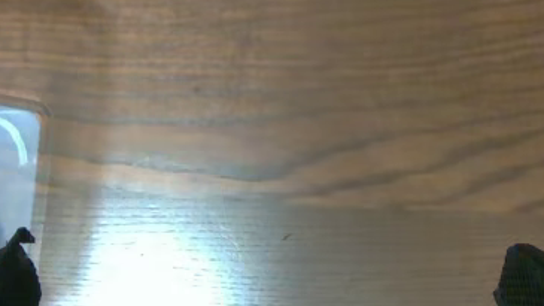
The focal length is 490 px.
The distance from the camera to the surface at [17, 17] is 29.8 cm.
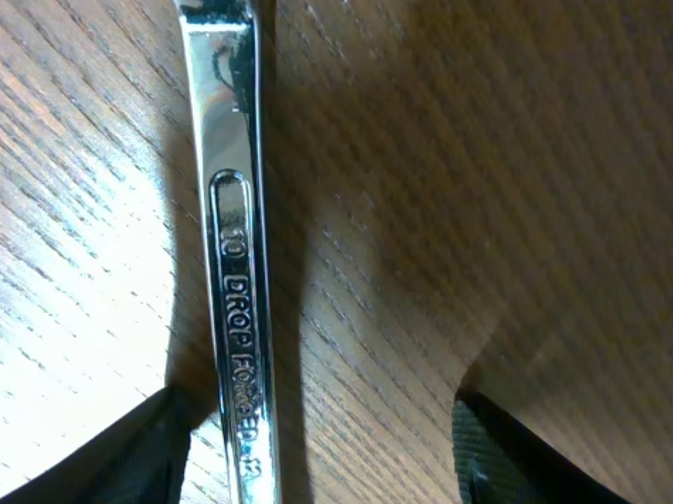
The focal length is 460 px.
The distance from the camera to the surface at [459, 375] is 9.4 cm.
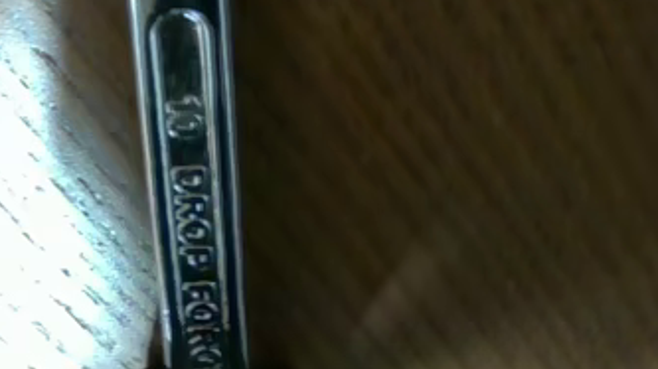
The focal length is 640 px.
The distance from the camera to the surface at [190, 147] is 7.4 cm.
